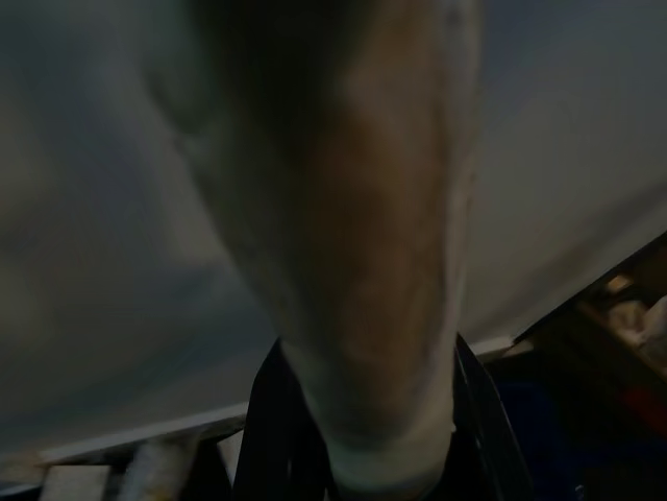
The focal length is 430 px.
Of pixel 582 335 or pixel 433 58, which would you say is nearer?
pixel 433 58

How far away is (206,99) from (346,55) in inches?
1.00

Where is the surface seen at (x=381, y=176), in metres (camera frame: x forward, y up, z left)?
(0.073, 0.012, -0.008)

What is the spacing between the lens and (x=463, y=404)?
0.066 metres

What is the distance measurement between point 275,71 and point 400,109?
0.022m

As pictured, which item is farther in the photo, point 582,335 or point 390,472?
point 582,335

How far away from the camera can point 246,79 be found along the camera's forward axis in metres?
0.068

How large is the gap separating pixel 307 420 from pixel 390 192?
0.040 metres

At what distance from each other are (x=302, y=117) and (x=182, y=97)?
26 mm

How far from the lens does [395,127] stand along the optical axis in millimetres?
73

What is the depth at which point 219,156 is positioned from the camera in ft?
0.267

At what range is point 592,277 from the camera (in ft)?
1.892

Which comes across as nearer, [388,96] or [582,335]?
[388,96]

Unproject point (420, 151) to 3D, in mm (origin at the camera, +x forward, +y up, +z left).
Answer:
(79, 18, -15)

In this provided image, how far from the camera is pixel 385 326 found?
6.6 centimetres

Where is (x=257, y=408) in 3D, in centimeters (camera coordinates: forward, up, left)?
(6.5, -2.4, 1.2)

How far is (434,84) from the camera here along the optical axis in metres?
0.080

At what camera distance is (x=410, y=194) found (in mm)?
78

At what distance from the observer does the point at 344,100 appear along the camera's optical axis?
0.067m
